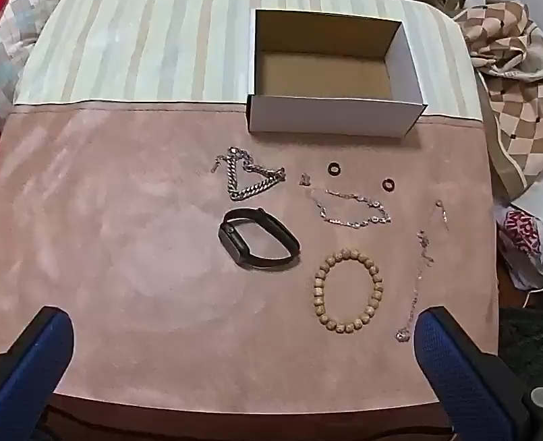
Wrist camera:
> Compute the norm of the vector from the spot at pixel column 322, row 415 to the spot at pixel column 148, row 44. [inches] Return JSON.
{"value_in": 18}
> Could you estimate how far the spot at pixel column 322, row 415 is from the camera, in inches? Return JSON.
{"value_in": 14}
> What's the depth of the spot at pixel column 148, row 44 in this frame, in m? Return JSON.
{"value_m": 0.46}
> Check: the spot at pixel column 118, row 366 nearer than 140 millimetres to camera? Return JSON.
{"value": false}
